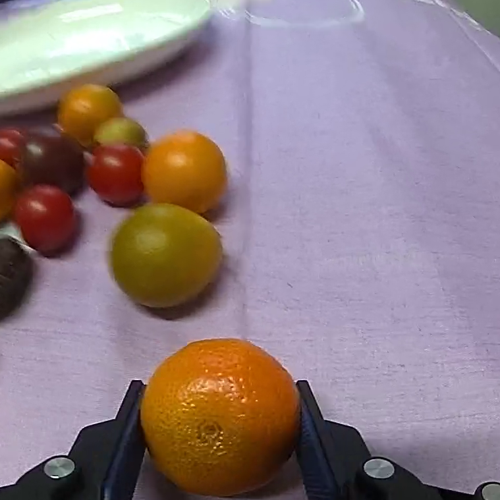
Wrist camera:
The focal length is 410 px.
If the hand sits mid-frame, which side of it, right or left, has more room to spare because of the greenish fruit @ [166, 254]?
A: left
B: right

B

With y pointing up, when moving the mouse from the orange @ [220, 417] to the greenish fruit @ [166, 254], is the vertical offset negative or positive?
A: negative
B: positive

B

